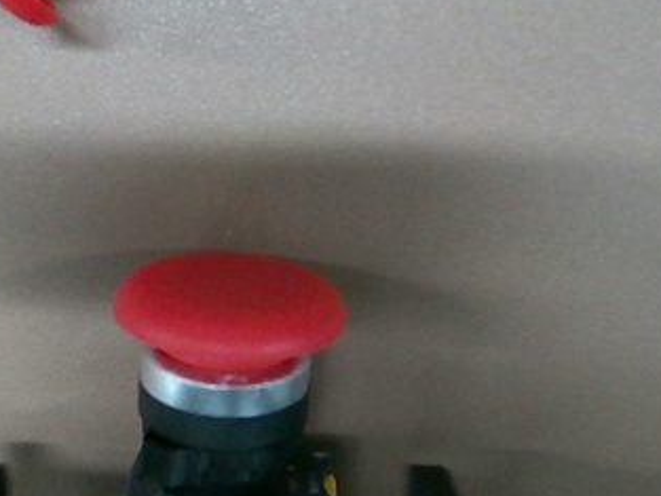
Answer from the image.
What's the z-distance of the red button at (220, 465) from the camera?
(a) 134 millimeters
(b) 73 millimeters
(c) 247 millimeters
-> (a) 134 millimeters
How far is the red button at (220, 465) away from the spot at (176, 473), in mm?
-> 7 millimeters
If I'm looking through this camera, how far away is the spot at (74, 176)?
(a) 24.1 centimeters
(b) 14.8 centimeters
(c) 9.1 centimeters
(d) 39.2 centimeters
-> (b) 14.8 centimeters
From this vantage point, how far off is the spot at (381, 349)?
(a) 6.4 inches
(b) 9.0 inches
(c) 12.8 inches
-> (a) 6.4 inches
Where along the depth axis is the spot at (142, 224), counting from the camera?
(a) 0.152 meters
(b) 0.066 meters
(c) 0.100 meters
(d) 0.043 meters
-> (a) 0.152 meters
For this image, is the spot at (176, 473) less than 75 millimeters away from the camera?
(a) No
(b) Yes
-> (a) No
